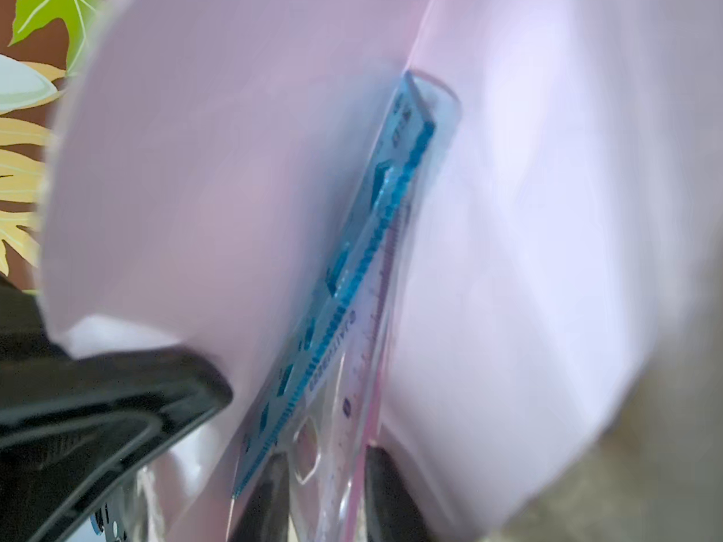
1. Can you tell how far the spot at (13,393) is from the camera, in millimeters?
approx. 56 millimeters
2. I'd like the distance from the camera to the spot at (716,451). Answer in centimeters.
approx. 7.7 centimeters
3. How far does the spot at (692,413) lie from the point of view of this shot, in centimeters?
approx. 7.9 centimeters
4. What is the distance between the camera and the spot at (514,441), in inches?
approx. 3.9 inches
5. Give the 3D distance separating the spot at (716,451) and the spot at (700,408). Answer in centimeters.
approx. 0.7 centimeters
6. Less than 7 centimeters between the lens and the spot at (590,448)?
no
